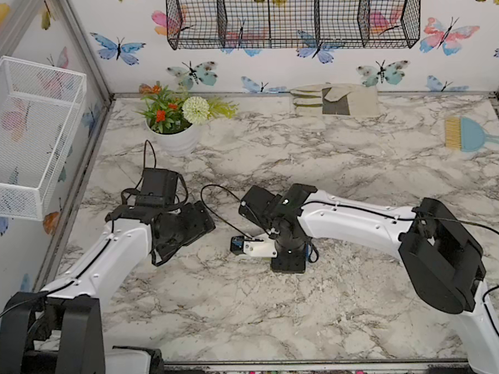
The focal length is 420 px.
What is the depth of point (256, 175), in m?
1.059
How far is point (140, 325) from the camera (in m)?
0.835
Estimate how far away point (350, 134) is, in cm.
115.1
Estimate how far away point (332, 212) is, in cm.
61.6
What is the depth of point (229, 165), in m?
1.087
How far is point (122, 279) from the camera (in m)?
0.552
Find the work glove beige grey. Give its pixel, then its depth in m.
(353, 99), 1.225 m
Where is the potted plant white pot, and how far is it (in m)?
(185, 140), 1.047 m
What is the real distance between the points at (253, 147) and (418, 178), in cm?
43.3
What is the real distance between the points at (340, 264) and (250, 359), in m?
0.263
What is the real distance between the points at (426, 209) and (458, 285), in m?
0.099
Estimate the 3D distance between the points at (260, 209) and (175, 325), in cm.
32.1
